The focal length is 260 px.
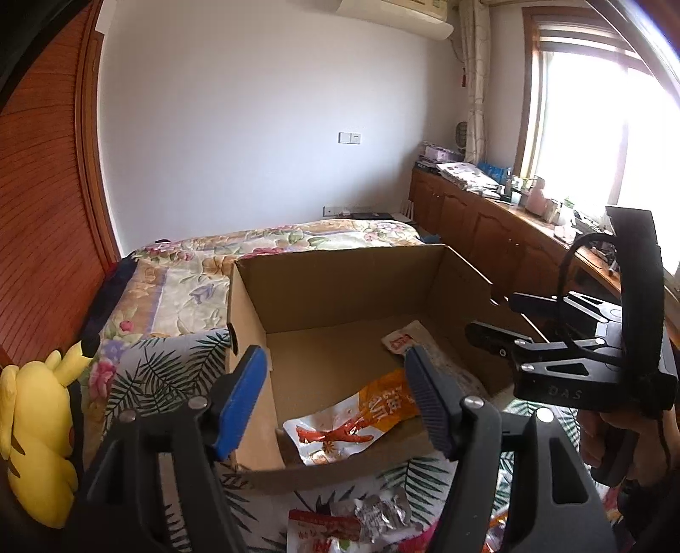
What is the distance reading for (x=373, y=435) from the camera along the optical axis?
9.45 inches

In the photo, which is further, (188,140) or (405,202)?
(405,202)

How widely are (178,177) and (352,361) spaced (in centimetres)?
189.1

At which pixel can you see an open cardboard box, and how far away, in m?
[340,289], 0.360 m

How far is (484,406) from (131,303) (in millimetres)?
921

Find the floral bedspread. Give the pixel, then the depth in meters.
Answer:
(178, 289), 0.806 meters

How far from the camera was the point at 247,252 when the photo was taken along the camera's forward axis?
1063 mm

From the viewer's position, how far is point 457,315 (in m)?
0.356

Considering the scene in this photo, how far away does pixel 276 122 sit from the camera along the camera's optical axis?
1.552m

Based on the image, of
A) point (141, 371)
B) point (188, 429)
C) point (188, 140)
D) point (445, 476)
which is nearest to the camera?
point (188, 429)

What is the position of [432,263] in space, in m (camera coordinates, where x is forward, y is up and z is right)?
(0.382, 0.029, 0.145)

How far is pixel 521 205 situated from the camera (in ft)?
4.457

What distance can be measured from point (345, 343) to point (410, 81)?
215.6 cm

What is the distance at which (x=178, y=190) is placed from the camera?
5.209 ft

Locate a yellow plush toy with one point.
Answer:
(33,430)

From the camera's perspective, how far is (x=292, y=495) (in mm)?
188

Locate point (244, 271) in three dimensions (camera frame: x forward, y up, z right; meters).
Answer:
(0.305, 0.014, -0.114)

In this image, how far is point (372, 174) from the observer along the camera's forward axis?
78.54 inches

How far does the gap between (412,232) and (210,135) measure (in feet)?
4.907

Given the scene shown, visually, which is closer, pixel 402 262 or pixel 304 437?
pixel 304 437
